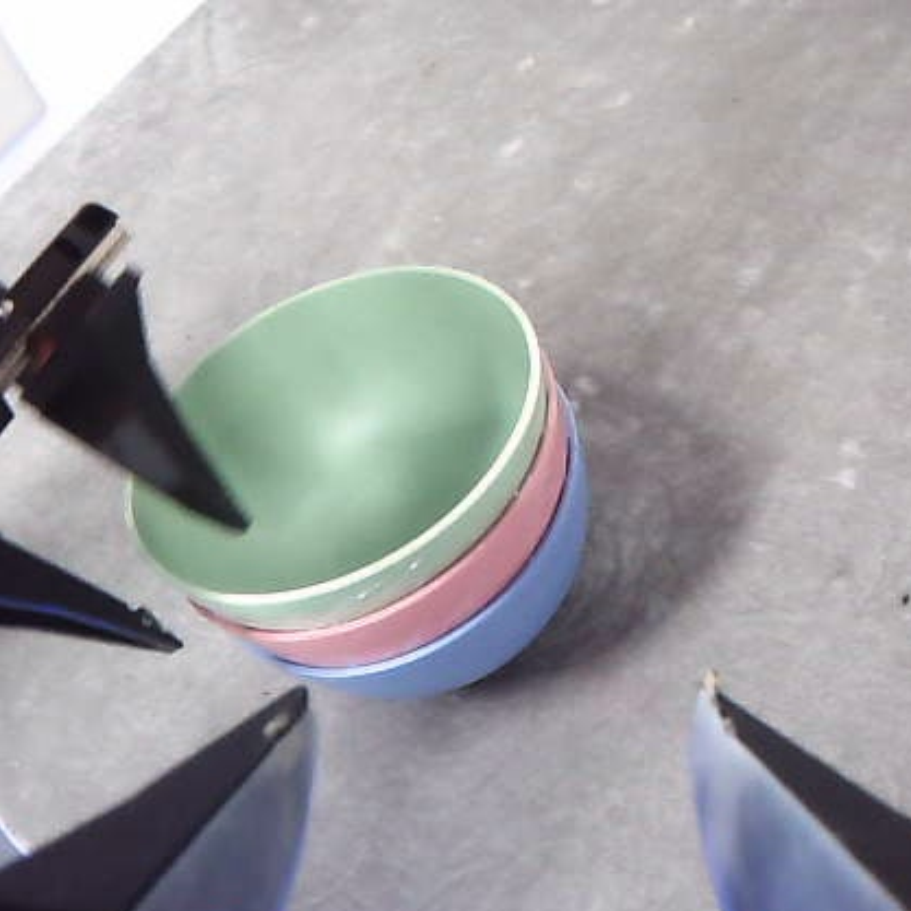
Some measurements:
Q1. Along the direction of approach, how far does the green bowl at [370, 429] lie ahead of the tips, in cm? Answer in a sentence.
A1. In the pointing direction, the distance still to close between the jaws and the green bowl at [370, 429] is 26.9 cm.

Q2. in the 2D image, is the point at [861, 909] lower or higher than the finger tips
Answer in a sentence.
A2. In the 2D image, the point at [861, 909] appears lower than the finger tips.

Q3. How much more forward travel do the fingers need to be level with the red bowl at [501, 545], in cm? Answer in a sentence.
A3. The gripper's remaining advance to be level with the red bowl at [501, 545] is 15.6 cm.

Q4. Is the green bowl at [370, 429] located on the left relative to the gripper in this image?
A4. yep

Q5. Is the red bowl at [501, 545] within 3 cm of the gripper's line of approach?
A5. nope

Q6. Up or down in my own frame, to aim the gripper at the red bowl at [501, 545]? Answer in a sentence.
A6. To aim directly at the red bowl at [501, 545], the end effector must shift, in its own frame, down.

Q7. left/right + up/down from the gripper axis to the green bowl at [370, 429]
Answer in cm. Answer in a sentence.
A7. In the gripper's own frame, pointing the fingers straight at the green bowl at [370, 429] calls for a shift of 5.4 cm left and 3.7 cm down.

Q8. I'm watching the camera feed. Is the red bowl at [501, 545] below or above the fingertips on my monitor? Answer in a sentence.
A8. In the frame, the red bowl at [501, 545] is above the fingertips.

